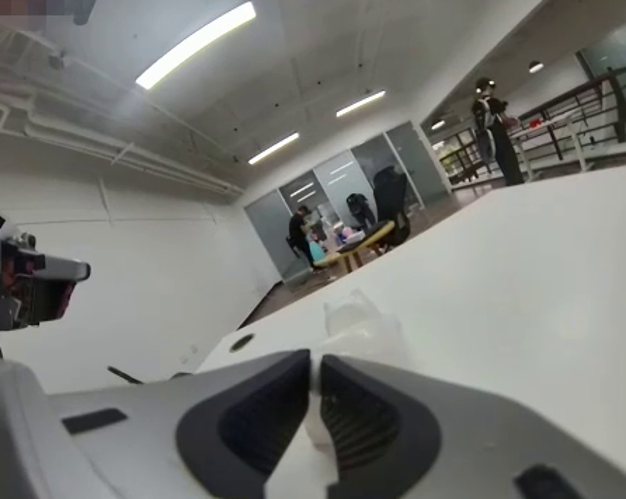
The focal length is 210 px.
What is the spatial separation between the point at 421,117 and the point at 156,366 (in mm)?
7072

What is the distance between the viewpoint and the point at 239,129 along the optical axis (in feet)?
13.77

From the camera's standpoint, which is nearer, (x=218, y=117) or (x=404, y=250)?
(x=404, y=250)

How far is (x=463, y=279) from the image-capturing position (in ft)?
0.84

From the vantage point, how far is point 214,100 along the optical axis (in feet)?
9.88

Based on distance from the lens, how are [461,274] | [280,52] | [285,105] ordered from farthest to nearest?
1. [285,105]
2. [280,52]
3. [461,274]

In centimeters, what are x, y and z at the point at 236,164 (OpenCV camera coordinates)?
(-210.0, -232.6, 537.6)

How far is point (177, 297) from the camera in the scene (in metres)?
2.50

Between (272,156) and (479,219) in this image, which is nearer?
(479,219)

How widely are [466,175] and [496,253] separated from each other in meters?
6.00

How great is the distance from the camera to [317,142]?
5.06 m

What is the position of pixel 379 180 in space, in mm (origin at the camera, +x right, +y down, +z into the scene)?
(633, -660, 1897)

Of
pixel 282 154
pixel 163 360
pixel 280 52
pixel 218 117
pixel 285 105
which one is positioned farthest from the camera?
pixel 282 154

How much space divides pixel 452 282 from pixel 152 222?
3.47m

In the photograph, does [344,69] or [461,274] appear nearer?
[461,274]

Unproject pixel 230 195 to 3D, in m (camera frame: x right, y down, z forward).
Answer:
(-2.226, -1.462, 5.420)

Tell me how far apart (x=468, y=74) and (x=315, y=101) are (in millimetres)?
3287

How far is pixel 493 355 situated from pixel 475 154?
631.9cm

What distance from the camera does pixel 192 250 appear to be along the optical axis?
3244mm

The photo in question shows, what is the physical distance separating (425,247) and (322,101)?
5.46 m

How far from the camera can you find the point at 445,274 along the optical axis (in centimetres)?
29.7

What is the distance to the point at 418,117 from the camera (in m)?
4.71

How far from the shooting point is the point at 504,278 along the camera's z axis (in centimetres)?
20.2
